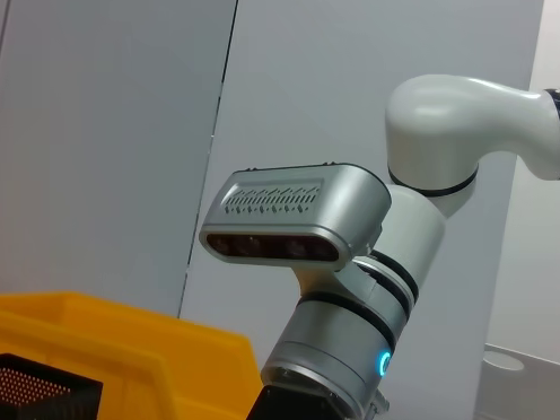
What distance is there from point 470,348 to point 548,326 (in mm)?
1687

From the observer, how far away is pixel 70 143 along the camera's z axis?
684 mm

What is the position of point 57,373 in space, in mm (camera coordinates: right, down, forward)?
(-130, 96, 402)

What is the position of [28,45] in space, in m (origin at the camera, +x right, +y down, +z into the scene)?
(-0.224, -0.147, 0.611)

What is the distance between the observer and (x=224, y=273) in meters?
0.953

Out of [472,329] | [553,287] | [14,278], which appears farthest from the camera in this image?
[553,287]

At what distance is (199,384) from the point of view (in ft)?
1.856

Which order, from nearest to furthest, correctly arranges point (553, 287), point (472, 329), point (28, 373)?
point (28, 373), point (472, 329), point (553, 287)

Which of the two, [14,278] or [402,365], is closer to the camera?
[14,278]

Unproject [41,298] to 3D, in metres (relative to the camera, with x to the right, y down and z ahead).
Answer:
(-0.205, 0.076, 0.589)

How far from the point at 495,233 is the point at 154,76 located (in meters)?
0.464

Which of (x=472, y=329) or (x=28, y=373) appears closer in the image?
(x=28, y=373)

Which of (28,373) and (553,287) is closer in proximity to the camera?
(28,373)

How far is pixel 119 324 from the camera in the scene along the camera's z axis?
599mm

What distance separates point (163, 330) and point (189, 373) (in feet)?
0.141

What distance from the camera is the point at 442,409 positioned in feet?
2.894

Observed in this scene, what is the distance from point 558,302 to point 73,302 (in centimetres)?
212.8

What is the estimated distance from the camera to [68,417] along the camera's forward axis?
36.3 cm

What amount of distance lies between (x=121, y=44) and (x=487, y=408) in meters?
1.426

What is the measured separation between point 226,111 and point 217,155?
6.3 cm

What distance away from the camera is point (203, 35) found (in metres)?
0.894

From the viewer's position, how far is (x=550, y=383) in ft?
5.485

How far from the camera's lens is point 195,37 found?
876 millimetres
